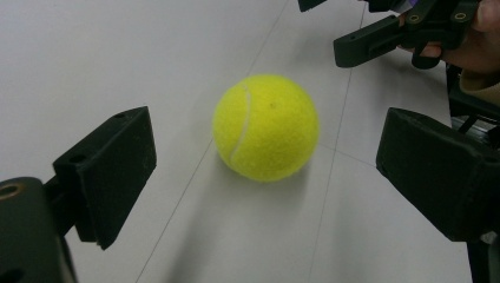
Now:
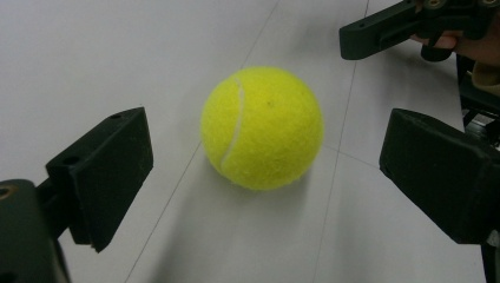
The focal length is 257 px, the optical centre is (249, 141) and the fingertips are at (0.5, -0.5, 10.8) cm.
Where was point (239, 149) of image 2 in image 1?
[247, 143]
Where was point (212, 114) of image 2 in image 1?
[223, 115]
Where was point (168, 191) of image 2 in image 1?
[182, 184]
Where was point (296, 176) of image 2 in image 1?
[296, 168]
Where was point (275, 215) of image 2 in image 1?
[277, 205]
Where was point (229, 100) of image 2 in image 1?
[237, 103]
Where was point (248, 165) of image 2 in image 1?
[254, 157]
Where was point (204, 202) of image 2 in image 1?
[215, 193]
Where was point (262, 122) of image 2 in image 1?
[266, 121]
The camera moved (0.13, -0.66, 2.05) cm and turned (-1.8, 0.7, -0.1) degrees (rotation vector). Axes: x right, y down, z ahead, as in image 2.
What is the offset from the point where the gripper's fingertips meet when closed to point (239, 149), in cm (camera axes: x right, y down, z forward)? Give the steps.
Match in image 1: (247, 143)
Lens distortion: small
Without the rotation = (247, 143) rotated by (1.8, -0.7, 0.1) degrees = (244, 135)
Shift in y = 135 - 149 = -14 px
Pixels from centre = 135 - 141 = -6 px
Depth = (focal length · move down - pixels from centre · move ahead) / shift = (257 · (-0.66) - (-6) · 2.05) / (-14) = (-169.62 - (-12.3)) / (-14) = -157.32 / (-14) = 11.2 cm
Right of the camera = (x - centre x) · depth / focal length = (239 - 249) · 11.2 / 257 = -0.4 cm
Down from the camera = (y - centre y) · depth / focal length = (149 - 141) · 11.2 / 257 = 0.3 cm
From the fingertips = (right, down, depth) - fingertips = (-0.4, 0.3, 11.2) - (0.5, -0.5, 10.8) = (-0.9, 0.8, 0.4) cm
Between the fingers? yes
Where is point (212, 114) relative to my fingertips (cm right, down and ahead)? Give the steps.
Match in image 1: (223, 115)
Lens distortion: small
Without the rotation = (223, 115) rotated by (1.8, -0.7, 0.1) degrees = (220, 107)
Shift in x = 220 - 212 = 8 px, too small to triangulate
Estimated depth ≈ 12.1 cm
Right of the camera = (x - centre x) · depth / focal length = (212 - 249) · 12.1 / 257 = -1.7 cm
Down from the camera = (y - centre y) · depth / focal length = (114 - 141) · 12.1 / 257 = -1.3 cm
From the fingertips = (right, down, depth) - fingertips = (-1.7, -1.3, 12.1) - (0.5, -0.5, 10.8) = (-2.2, -0.8, 1.3) cm
Between the fingers? no
